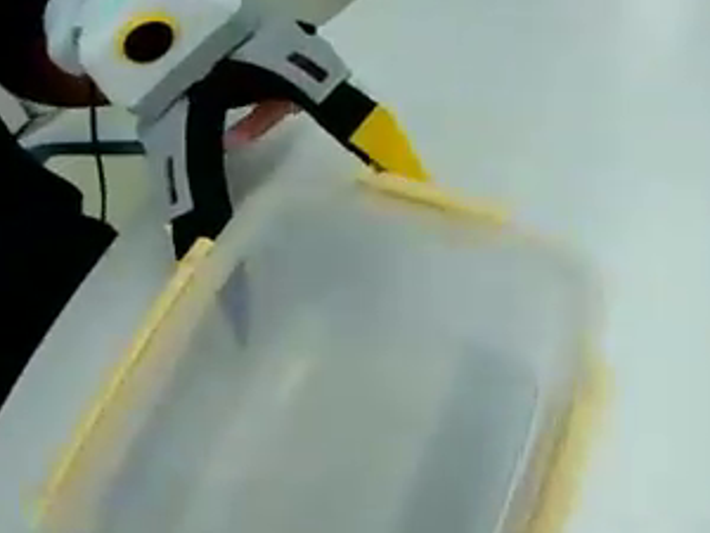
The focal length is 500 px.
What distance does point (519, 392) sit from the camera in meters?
0.21

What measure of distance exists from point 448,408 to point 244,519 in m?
0.10

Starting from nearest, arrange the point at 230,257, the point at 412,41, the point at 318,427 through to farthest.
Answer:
the point at 230,257 < the point at 318,427 < the point at 412,41

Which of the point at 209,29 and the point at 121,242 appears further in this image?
the point at 121,242

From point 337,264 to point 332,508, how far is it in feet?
0.42

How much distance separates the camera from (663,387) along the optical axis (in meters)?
0.20

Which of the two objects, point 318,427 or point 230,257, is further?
point 318,427

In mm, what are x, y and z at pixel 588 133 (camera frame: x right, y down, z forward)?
(166, -100, 326)

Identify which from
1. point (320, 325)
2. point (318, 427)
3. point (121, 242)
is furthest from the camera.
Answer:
point (121, 242)

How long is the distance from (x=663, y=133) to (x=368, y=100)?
0.26 m

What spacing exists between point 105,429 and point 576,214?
10.49 inches

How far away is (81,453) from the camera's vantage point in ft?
0.46

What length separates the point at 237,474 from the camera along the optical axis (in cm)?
20.3

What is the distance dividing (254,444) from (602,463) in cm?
15.6

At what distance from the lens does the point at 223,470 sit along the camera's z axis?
0.20 metres

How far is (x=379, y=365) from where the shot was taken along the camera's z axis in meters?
0.23

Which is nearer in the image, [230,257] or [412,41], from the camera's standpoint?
[230,257]

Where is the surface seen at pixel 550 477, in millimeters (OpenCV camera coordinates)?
(53, 55, 118)

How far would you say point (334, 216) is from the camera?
7.76 inches

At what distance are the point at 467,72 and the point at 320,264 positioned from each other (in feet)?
0.74

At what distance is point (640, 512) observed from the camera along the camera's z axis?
17.0 centimetres

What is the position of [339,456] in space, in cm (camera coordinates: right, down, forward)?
(-0.7, 8.1, 20.5)

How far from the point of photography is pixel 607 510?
174 millimetres
